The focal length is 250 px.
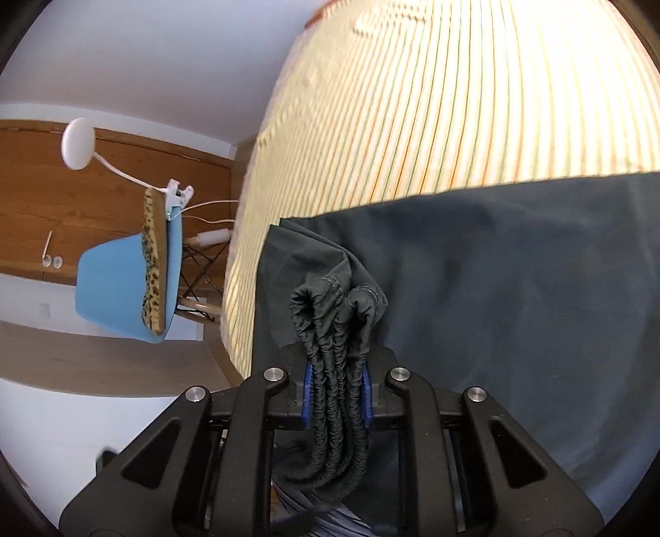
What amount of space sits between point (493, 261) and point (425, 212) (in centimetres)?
4.7

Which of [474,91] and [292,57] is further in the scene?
[292,57]

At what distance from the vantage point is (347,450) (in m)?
0.092

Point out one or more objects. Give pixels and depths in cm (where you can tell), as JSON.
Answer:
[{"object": "striped bedcover", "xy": [433, 103], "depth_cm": 13.6}, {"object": "wooden floor", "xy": [116, 364]}, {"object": "blue chair", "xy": [120, 289], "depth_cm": 70.1}, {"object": "white clip lamp", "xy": [78, 143]}, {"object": "leopard-print cushion", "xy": [154, 256], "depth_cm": 51.2}, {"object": "gathered elastic waistband", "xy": [336, 372], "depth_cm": 8.8}]

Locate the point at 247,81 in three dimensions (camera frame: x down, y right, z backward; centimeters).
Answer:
(-60.5, -28.5, -68.0)

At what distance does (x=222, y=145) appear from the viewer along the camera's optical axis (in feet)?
4.624

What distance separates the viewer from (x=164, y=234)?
1.755ft

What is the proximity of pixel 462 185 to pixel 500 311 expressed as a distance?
2.71 inches

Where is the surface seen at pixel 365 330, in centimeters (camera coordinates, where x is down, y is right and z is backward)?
(2.4, 1.2, -8.5)

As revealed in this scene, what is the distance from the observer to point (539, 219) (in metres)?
0.087

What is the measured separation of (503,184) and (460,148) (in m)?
0.036

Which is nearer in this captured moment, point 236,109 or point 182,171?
point 236,109

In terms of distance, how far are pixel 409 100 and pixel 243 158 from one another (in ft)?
4.565

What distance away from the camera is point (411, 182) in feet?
0.484

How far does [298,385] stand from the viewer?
0.074 m

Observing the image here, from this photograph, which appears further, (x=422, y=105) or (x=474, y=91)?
(x=422, y=105)

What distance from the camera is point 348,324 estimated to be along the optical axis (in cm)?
8.8

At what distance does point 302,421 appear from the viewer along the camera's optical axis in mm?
63
